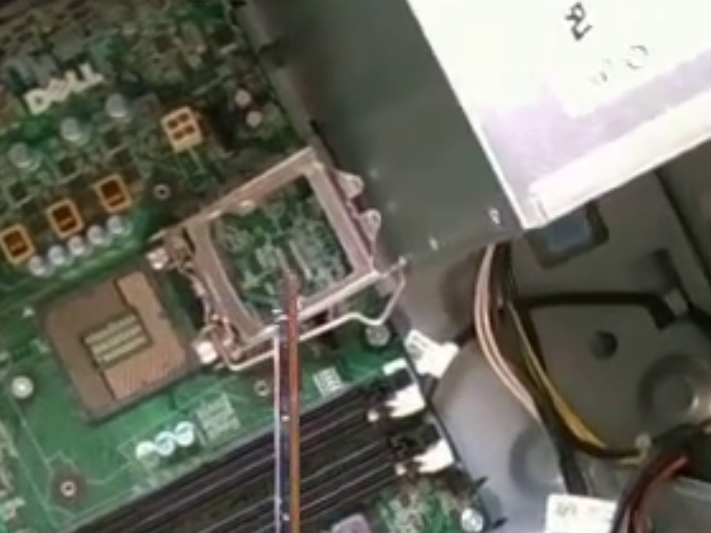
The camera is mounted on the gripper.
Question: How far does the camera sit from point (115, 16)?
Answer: Estimated at 13.5 inches.

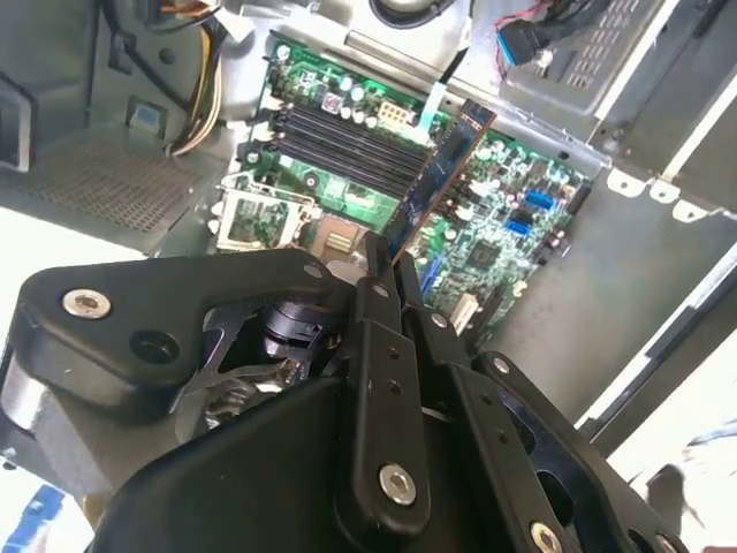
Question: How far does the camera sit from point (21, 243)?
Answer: Estimated at 7.7 inches.

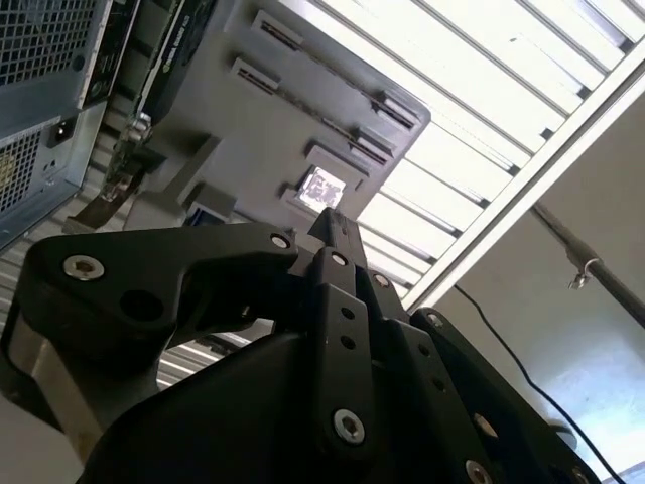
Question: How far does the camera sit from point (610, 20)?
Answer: Estimated at 11.8 inches.

